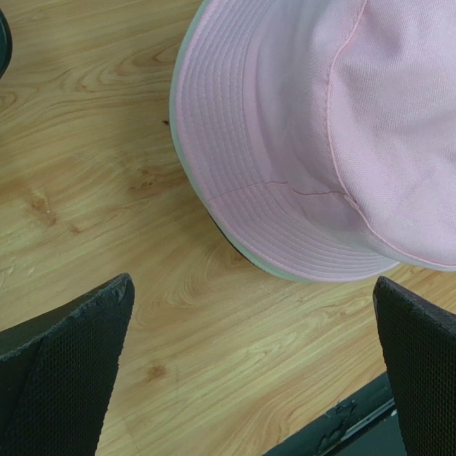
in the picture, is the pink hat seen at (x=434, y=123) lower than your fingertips no
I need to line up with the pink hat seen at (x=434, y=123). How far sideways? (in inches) right 3 inches
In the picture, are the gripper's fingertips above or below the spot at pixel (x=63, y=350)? above
